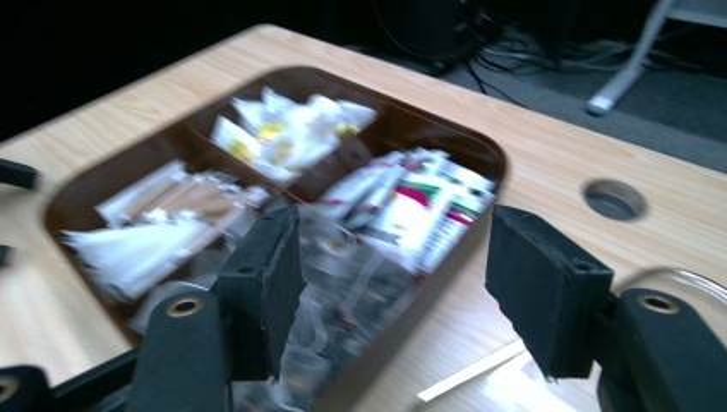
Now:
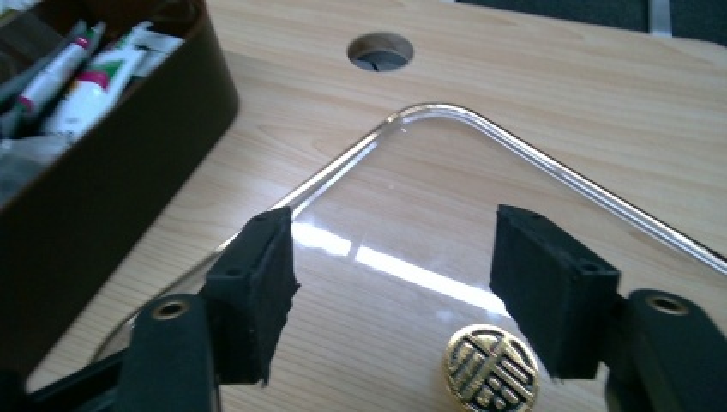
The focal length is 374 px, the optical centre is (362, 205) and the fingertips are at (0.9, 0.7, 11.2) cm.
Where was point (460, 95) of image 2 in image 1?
[703, 263]
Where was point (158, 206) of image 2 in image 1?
[431, 300]
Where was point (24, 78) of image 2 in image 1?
[365, 186]
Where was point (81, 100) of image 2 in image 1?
[405, 211]
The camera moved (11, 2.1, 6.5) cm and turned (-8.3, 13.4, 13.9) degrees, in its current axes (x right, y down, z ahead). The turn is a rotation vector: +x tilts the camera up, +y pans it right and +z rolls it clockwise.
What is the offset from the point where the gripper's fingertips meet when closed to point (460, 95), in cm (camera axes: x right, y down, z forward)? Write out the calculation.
Match in image 1: (703, 263)
Lens distortion: small
With the camera's turn undone = (703, 263) rotated by (8.3, -13.4, -13.9) degrees = (567, 143)
Shift in x = 567 − 460 = 107 px
Pixels from centre = 567 − 362 = 205 px
Depth = (focal length × move right − pixels from centre × move ahead) ÷ shift = (374 × 11 − 205 × 6.5) ÷ 107 = (4114 − 1332.5) ÷ 107 = 2781.5 ÷ 107 = 26.0 cm
Right of the camera = (x − centre x) × depth ÷ focal length = (460 − 362) × 26.0 ÷ 374 = 6.8 cm
Down from the camera = (y − centre y) × depth ÷ focal length = (95 − 205) × 26.0 ÷ 374 = -7.6 cm
From the fingertips = (right, down, depth) − fingertips = (6.8, -7.6, 26.0) − (0.9, 0.7, 11.2) = (5.9, -8.3, 14.8) cm
Would the fingertips close on that exact spot? no
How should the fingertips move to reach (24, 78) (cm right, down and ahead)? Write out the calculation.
Match in image 1: (365, 186)
Lens distortion: small
With the camera's turn undone = (365, 186) rotated by (8.3, -13.4, -13.9) degrees = (264, 141)
Shift in x = 264 − 24 = 240 px
Pixels from centre = 264 − 362 = -98 px
Depth = (focal length × move right − pixels from centre × move ahead) ÷ shift = (374 × 11 − (-98) × 6.5) ÷ 240 = (4114 − (-637)) ÷ 240 = 4751 ÷ 240 = 19.8 cm
Right of the camera ≈ -18.1 cm
Down from the camera ≈ -6.8 cm
From the fingertips = (right, down, depth) − fingertips = (-18.1, -6.8, 19.8) − (0.9, 0.7, 11.2) = (-19.0, -7.5, 8.6) cm
Would the fingertips close on that exact spot? no
